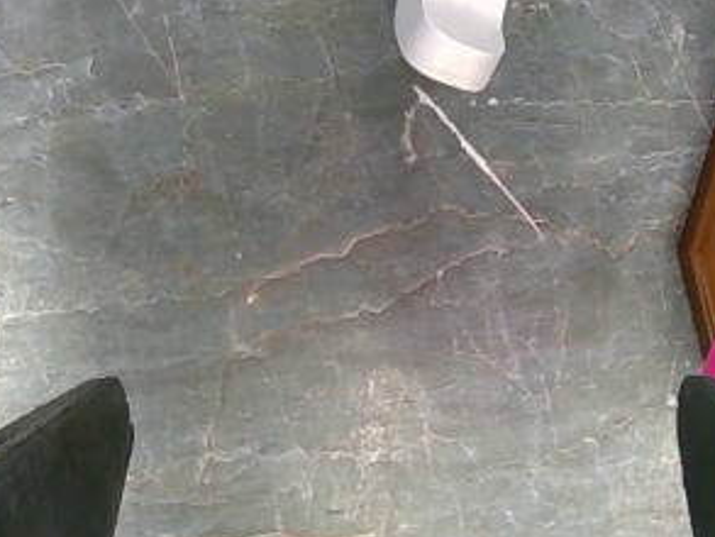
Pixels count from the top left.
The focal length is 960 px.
In this image, the depth of the point at (459, 416) is roughly 12.7 inches.
The real-world distance between the point at (179, 399) and the point at (413, 162) is approximately 4.2 inches.
In this image, the depth of the point at (450, 355) is roughly 12.6 inches.
The distance from the camera to the point at (425, 45) is 11.0 inches.
The direct distance between the point at (425, 45) and the point at (450, 355) works out to 4.1 inches.
